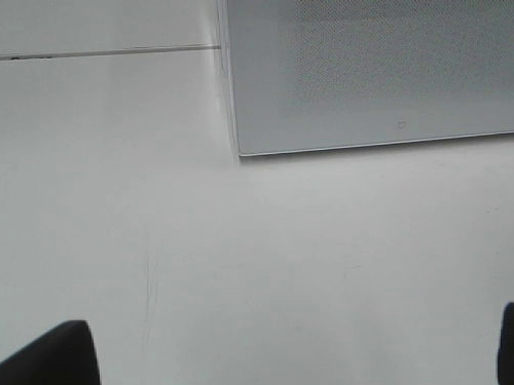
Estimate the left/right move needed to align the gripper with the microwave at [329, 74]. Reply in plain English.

3.3cm to the right to line up with the microwave.

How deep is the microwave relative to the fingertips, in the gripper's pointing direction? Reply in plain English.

Approximately 40.2cm.

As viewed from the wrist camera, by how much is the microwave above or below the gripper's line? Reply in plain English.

A correction of 3.4cm up.

